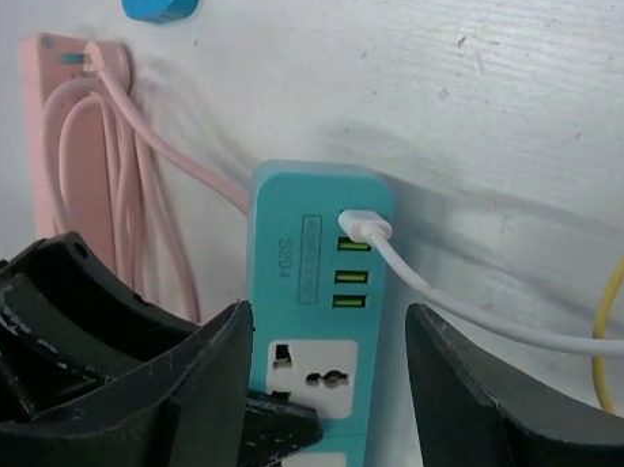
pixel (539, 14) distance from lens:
172 millimeters
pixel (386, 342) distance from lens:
225 millimeters
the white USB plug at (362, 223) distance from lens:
176 millimeters
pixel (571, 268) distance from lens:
171 millimeters
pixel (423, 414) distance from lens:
119 millimeters
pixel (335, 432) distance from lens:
204 millimeters
